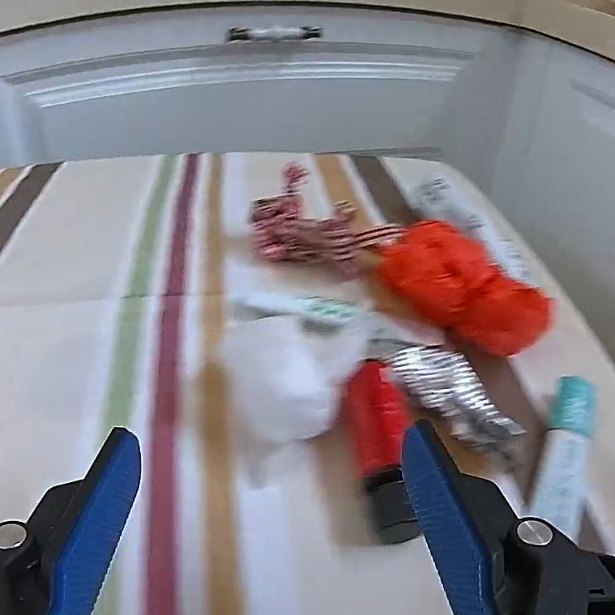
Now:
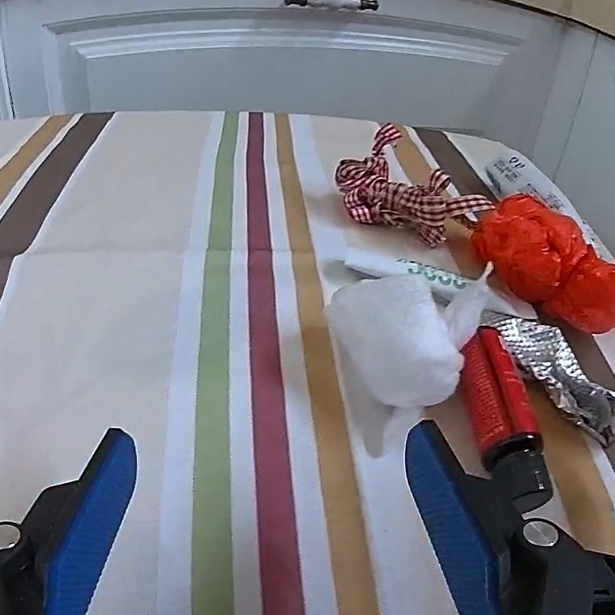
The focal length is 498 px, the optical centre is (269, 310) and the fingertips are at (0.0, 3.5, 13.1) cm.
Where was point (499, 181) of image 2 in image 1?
[423, 205]
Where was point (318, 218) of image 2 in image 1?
[235, 259]
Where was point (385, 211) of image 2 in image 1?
[296, 248]
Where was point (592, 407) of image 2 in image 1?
[494, 433]
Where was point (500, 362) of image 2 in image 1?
[380, 395]
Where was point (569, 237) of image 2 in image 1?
[468, 260]
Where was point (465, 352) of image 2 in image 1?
[348, 385]
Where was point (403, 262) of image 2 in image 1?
[302, 299]
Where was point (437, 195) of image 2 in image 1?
[343, 228]
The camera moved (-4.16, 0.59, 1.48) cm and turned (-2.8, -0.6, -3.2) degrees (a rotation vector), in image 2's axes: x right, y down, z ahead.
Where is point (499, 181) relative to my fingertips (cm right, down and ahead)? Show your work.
Same point in image 1: (423, 205)
Lens distortion: too large to triangulate
Depth ≈ 30.0 cm
Right of the camera ≈ 15.4 cm
Down from the camera ≈ -8.6 cm
Offset = (right, down, depth) - fingertips = (15.4, -8.6, 30.0) - (0.0, 3.5, 13.1) = (15.4, -12.1, 16.9) cm
Would closing now pinch that exact spot? no
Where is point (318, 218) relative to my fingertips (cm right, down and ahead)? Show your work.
Same point in image 1: (235, 259)
Lens distortion: small
Corrected for the turn = (235, 259) rotated by (2.8, 0.6, 3.2) degrees = (244, 233)
Disparity in x = 244 - 318 = -74 px
Pixels from centre = 244 - 269 = -25 px
Depth = (focal length * move right - pixels from centre * move ahead) / disparity = (498 * (-4.16) - (-25) * 1.48) / (-74) = (-2071.68 - (-37)) / (-74) = -2034.68 / (-74) = 27.5 cm
Right of the camera = (x - centre x) * depth / focal length = (318 - 269) * 27.5 / 498 = 2.7 cm
Down from the camera = (y - centre y) * depth / focal length = (218 - 310) * 27.5 / 498 = -5.1 cm
Offset = (right, down, depth) - fingertips = (2.7, -5.1, 27.5) - (0.0, 3.5, 13.1) = (2.7, -8.6, 14.4) cm
Would closing now pinch that exact spot? no
